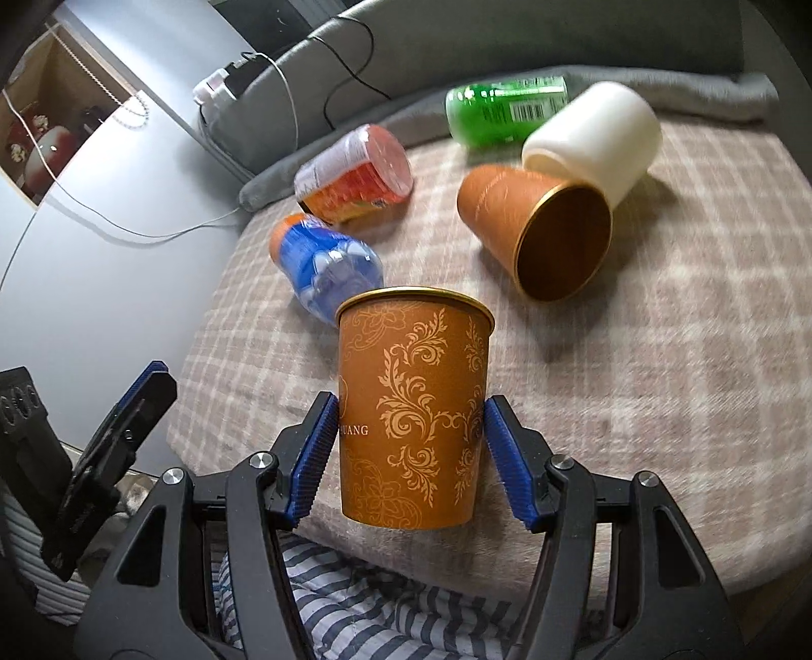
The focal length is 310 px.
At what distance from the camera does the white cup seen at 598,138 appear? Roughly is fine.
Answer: 133 millimeters
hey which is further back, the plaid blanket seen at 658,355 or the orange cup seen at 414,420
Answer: the plaid blanket
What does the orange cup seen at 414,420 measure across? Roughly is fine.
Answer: 54 millimeters
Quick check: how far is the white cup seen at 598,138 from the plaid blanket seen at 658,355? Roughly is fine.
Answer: 126 millimeters
